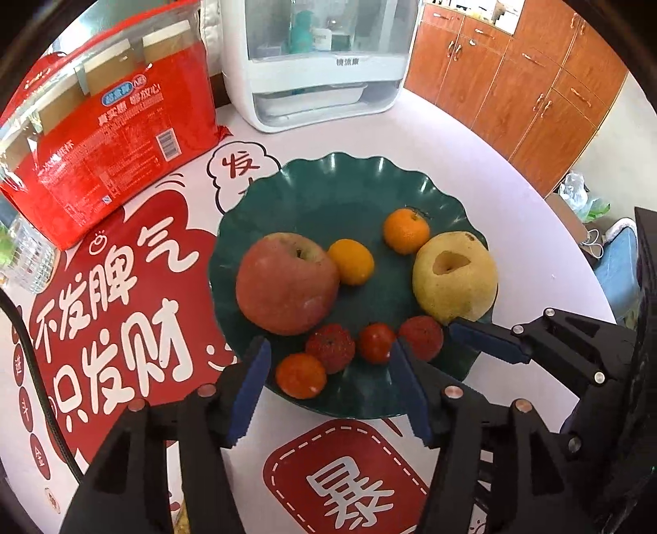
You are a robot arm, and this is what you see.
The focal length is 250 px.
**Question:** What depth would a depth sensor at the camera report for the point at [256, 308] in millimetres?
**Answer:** 147 mm

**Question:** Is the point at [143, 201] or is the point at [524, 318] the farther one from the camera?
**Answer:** the point at [143, 201]

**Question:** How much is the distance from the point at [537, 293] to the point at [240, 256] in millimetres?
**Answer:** 319 mm

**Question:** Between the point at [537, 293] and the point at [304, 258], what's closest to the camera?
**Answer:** the point at [304, 258]

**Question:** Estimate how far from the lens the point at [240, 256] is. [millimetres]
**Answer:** 191 mm

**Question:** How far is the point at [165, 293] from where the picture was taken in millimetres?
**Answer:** 193 mm

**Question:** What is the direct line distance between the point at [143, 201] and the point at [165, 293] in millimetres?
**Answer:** 142 mm

